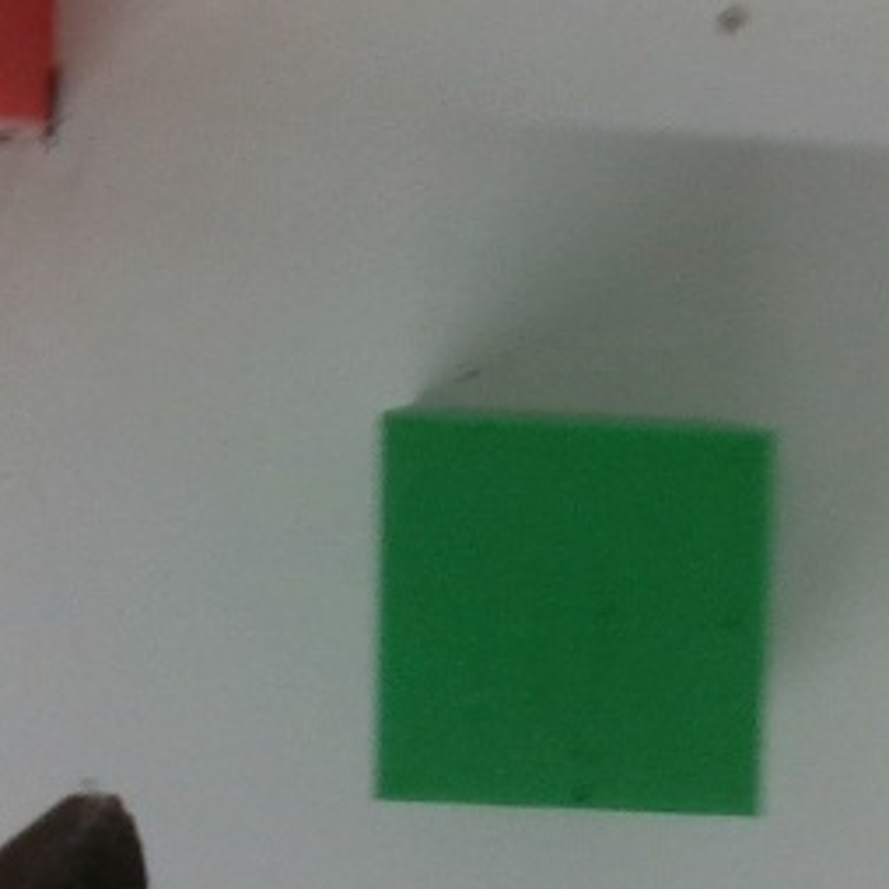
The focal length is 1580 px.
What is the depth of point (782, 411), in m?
0.249
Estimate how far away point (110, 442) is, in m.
0.246
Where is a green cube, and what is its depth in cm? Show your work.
Position in the image: (579, 610)
Opposite edges: (381, 602), (769, 619)
Size in the image = √((769 − 381)² + (619 − 602)²) = 388 px
Actual size ≈ 4.7 cm
Depth = focal length × actual size ÷ size in the image = 1580 × 4.7 ÷ 388 = 19.1 cm
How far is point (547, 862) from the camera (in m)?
0.252
